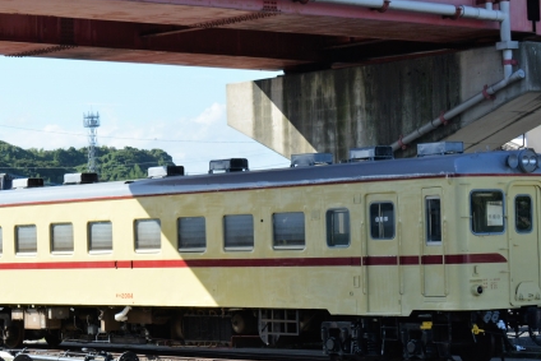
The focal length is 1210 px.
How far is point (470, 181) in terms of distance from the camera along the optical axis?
57.9 ft

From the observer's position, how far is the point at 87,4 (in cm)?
1929

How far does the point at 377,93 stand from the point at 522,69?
12.5 ft

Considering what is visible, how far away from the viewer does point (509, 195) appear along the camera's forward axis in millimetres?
18191

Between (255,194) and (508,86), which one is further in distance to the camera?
(508,86)

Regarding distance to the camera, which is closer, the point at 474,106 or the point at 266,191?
the point at 266,191

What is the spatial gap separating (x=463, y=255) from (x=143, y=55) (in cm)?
1013

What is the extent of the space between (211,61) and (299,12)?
5.49 meters

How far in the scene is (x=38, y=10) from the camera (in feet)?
64.8

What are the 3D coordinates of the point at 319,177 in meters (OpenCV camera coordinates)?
(0.77, -0.04, 18.99)

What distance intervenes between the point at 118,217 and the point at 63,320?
332cm

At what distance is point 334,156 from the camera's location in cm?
2739

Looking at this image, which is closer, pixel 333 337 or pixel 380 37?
pixel 333 337

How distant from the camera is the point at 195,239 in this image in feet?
68.1

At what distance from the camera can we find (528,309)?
18.3 metres

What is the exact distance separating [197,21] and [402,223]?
19.3 ft

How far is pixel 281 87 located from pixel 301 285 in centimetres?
1054

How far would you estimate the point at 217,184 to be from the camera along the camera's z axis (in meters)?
20.4

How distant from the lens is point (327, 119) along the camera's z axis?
27942 mm

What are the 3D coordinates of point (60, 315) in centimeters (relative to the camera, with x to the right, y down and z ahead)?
(-410, 265, 2364)

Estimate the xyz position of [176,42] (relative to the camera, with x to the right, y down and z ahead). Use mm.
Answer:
(-1929, -2835, 24899)
